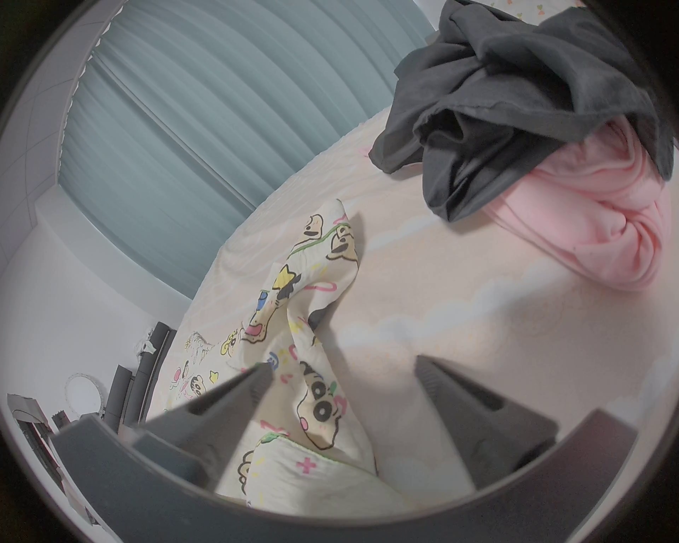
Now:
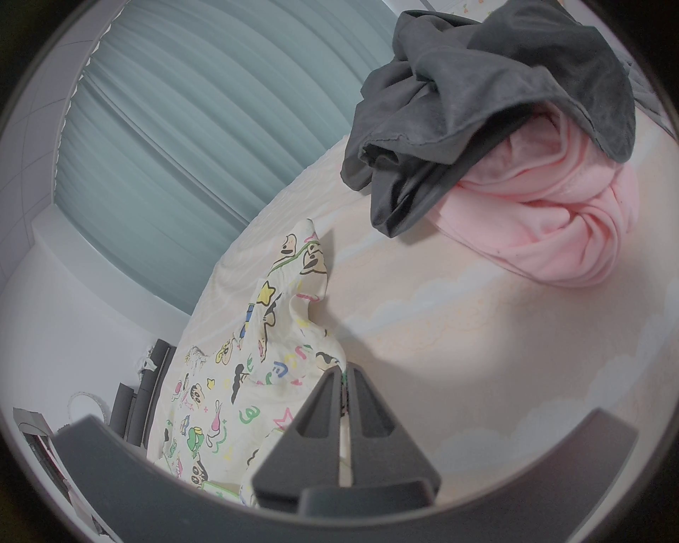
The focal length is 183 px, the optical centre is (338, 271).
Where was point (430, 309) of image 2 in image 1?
[496, 309]
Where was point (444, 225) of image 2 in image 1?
[508, 215]
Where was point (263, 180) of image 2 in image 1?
[272, 164]
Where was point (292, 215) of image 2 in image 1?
[307, 199]
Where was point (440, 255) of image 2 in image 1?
[501, 249]
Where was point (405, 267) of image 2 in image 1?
[460, 259]
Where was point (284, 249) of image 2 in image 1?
[308, 231]
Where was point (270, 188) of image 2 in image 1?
[278, 174]
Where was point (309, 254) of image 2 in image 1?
[339, 237]
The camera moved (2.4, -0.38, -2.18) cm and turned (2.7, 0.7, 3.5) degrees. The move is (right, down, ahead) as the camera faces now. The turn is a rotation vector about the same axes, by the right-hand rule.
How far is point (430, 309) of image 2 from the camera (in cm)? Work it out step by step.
Same point in image 1: (496, 309)
Lens distortion: too large to triangulate
Depth ≈ 8.8 cm
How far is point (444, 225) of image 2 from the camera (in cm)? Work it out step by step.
Same point in image 1: (508, 215)
Lens distortion: too large to triangulate
Depth ≈ 9.6 cm
